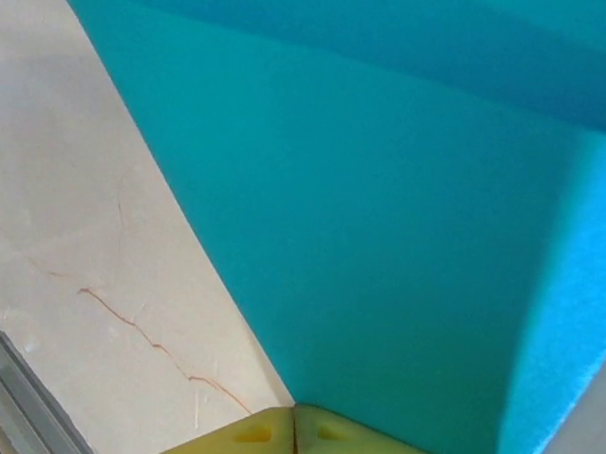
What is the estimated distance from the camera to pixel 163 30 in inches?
3.48

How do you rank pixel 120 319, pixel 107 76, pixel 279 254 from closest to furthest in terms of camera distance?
pixel 279 254 → pixel 107 76 → pixel 120 319

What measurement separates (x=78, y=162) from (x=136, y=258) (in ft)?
0.095

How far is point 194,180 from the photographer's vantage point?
9.5cm

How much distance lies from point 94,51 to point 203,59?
3.8 cm

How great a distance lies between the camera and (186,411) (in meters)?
0.121

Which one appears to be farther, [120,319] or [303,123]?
[120,319]

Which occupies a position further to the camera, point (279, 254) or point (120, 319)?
point (120, 319)

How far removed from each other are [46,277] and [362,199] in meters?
0.126

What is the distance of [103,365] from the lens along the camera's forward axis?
0.480 ft

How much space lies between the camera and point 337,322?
8.0 centimetres

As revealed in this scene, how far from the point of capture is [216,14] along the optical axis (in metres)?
0.079

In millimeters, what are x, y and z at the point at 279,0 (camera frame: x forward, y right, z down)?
(71, -3, -30)

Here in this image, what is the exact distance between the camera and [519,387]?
0.063m

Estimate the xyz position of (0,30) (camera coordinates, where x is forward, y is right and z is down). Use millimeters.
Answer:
(136, -79, -51)

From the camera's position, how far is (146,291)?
11.9 cm

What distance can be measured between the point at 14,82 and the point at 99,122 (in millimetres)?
44

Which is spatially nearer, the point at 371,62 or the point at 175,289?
the point at 371,62

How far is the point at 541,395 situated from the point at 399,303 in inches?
0.80

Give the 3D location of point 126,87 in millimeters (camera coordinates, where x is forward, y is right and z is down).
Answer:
(102, -34, -27)

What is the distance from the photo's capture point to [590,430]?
5.8 cm

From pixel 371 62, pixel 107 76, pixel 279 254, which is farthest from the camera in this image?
pixel 107 76

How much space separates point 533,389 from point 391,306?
0.80 inches
